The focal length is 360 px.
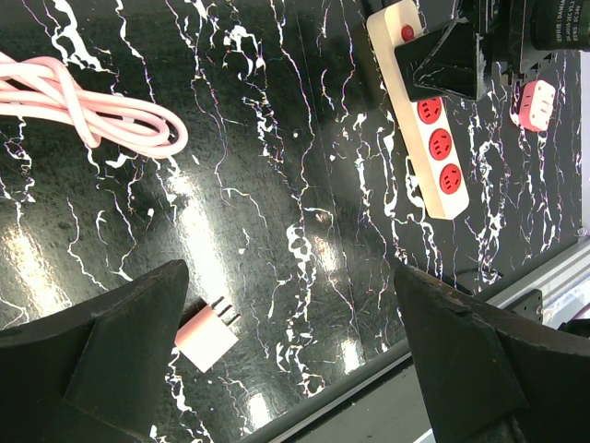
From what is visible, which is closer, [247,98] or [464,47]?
[464,47]

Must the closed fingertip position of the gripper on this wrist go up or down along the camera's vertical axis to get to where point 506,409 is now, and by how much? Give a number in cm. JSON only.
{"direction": "down", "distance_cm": 1.8}

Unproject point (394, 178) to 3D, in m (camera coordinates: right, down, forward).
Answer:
(0.115, -0.055, 0.425)

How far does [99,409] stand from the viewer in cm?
8.3

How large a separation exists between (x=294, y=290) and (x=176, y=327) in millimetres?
249

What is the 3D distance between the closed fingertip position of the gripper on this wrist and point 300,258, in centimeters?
23.1

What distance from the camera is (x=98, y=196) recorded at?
0.283m

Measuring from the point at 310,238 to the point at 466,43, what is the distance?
223mm

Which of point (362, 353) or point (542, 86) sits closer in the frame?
point (362, 353)

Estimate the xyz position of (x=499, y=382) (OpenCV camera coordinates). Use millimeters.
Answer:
(43, 33, 75)

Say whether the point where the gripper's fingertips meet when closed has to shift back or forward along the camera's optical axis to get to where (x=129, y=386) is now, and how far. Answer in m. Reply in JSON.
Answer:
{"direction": "back", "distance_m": 0.051}

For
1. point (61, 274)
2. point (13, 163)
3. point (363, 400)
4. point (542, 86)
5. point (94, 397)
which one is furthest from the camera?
point (542, 86)

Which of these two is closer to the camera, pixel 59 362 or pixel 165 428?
pixel 59 362

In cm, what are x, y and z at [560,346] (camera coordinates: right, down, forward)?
(4.8, 2.2, 6.5)

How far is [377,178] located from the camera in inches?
16.25

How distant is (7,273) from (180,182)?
143mm

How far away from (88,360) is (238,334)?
11.43 inches

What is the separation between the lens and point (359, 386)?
1.501 feet

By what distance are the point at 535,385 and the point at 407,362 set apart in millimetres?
463

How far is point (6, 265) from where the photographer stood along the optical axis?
26.2cm

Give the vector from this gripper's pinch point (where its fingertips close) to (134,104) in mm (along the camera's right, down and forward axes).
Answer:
(-120, -109, 119)

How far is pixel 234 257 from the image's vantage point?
1.131ft

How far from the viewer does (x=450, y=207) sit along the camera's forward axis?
1.421 ft

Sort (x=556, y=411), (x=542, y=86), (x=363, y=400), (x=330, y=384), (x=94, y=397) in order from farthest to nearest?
(x=542, y=86) > (x=363, y=400) > (x=330, y=384) > (x=94, y=397) > (x=556, y=411)

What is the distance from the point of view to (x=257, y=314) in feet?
1.197

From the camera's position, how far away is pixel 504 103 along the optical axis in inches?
19.74

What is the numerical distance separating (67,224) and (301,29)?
0.888 feet
